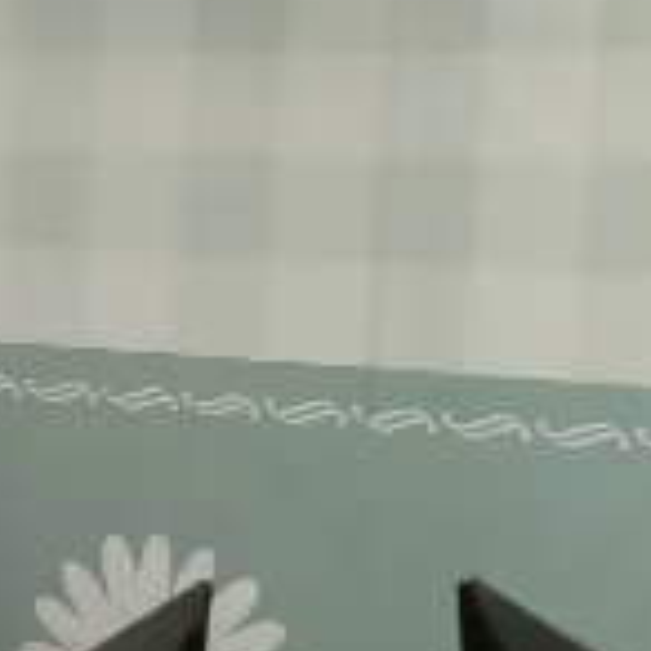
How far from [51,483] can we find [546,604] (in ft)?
0.70

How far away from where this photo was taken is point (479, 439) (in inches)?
15.59

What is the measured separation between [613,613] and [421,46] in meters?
0.23

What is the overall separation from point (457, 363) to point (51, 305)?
0.18 meters

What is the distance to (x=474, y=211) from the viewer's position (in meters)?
0.41

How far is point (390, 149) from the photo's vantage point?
0.42 metres

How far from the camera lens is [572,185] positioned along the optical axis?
0.40 m

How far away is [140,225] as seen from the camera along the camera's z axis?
17.54 inches

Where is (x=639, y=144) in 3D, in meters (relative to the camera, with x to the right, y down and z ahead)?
(0.120, -0.068, 0.396)

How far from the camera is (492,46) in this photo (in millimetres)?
414

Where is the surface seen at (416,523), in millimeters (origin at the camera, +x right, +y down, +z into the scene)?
(36, 78, 396)

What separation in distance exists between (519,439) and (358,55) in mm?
169

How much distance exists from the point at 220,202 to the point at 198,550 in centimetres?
14.6

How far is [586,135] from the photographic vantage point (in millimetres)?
401

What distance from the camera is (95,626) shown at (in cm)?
42.2

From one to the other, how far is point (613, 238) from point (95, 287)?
217 mm

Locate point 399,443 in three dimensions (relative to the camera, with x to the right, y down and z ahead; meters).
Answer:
(0.029, 0.047, 0.404)

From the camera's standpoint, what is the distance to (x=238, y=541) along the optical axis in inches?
16.28
